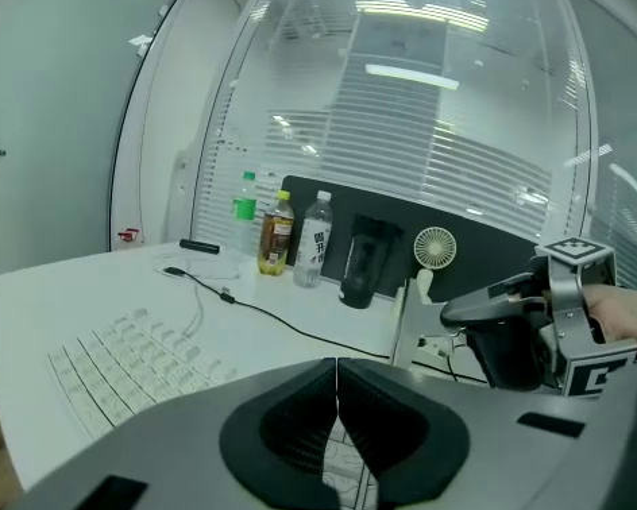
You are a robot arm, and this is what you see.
Compute the depth of the point at (451, 95) in camera coordinates. Use cm. Roughly is fine. Leave out the unit. Answer: 43
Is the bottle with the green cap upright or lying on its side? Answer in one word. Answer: Upright
Looking at this photo, would you say the point at (328, 154) is nearer to the camera than the point near (409, 319)? Answer: no
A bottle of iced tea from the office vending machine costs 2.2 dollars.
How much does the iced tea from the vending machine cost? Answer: The iced tea costs 2.2 dollars.
Say how far the point near (409, 319) is from the point at (217, 231). Use cm. Roughly is fine. Leave out the unit. Answer: 70
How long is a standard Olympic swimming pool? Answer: A standard Olympic swimming pool is 50 metres long.
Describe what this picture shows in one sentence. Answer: A white desk by a glass wall with blinds holds drink bottles, a dark tumbler, a small white fan, a keyboard and some cables, with a gripper in the foreground and a hand holding another device on the right.
